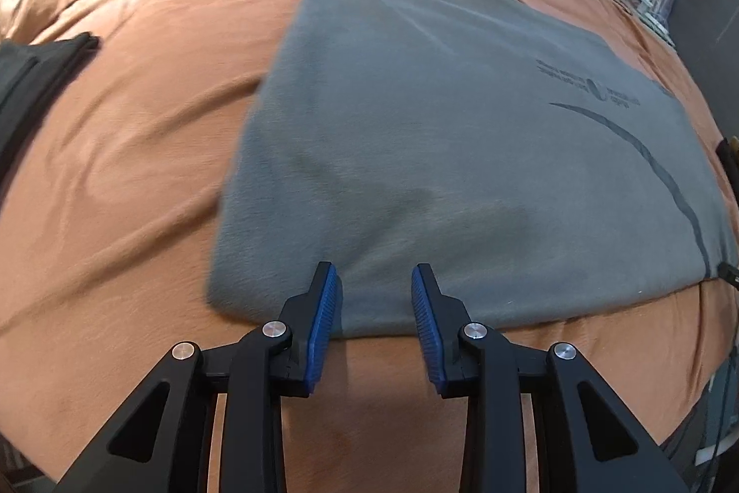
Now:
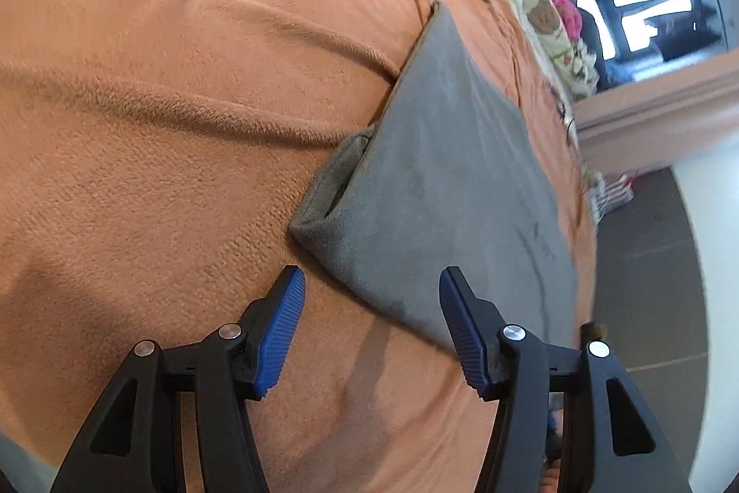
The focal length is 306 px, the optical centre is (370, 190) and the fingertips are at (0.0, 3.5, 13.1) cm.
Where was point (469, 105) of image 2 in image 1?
[400, 26]
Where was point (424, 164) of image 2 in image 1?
[331, 139]
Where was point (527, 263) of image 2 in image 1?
[603, 131]
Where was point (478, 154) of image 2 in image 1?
[441, 69]
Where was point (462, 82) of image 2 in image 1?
[373, 14]
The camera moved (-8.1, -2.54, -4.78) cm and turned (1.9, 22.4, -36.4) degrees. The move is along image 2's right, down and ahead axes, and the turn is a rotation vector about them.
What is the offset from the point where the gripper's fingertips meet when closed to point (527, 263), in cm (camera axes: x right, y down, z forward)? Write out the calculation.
Same point in image 1: (603, 131)
Lens distortion: too large to triangulate
Depth ≈ 30.3 cm
Right of the camera ≈ 17.5 cm
Down from the camera ≈ 8.1 cm
Offset = (right, down, depth) − fingertips = (17.5, 8.1, 30.3) − (0.0, 3.5, 13.1) = (17.5, 4.6, 17.2) cm
Is that point where the fingertips would close? no
